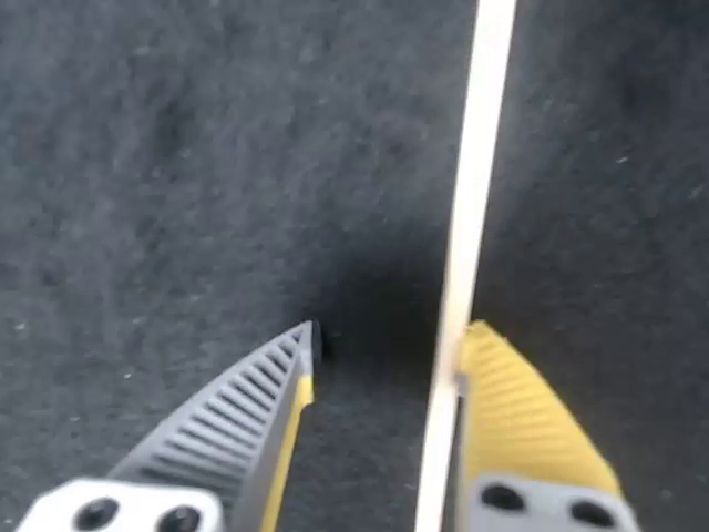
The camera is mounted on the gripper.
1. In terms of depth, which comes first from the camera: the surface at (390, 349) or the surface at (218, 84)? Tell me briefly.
The surface at (218, 84) is nearer the lens.
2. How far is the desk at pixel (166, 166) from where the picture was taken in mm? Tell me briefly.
That's 144 millimetres.
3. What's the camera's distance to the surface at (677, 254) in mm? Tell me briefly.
Approximately 144 millimetres.
